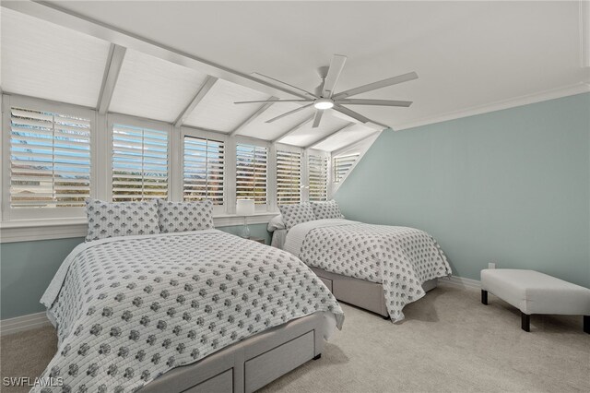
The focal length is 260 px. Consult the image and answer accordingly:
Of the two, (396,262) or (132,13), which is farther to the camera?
(396,262)

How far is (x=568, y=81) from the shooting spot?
2.67 m

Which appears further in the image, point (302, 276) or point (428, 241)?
point (428, 241)

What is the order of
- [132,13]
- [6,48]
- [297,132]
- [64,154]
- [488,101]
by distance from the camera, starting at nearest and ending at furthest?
1. [132,13]
2. [6,48]
3. [64,154]
4. [488,101]
5. [297,132]

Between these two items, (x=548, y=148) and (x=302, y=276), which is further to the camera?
(x=548, y=148)

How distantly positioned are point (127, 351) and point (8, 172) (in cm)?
246

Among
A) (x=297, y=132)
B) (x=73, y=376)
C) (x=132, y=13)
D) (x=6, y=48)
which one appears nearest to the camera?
(x=73, y=376)

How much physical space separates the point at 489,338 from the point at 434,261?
1090 millimetres

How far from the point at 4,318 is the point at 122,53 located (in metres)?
2.51

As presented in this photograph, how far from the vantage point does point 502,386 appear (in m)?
1.66

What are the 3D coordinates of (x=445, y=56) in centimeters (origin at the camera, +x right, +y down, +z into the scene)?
(130, -121, 225)

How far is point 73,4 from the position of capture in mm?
1609

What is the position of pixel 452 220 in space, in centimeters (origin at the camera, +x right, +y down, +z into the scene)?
(223, 33, 369)

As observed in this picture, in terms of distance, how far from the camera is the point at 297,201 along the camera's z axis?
502 cm

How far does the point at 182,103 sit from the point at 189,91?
0.26 metres

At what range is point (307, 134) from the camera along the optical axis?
4.53 m

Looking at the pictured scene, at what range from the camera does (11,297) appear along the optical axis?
7.55ft

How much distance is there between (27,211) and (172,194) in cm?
136

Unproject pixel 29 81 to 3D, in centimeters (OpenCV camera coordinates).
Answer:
(-241, -104, 236)

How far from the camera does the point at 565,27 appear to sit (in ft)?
6.07

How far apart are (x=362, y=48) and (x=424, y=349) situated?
246 centimetres

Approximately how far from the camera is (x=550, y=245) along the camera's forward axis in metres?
2.93

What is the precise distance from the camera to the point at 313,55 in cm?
223
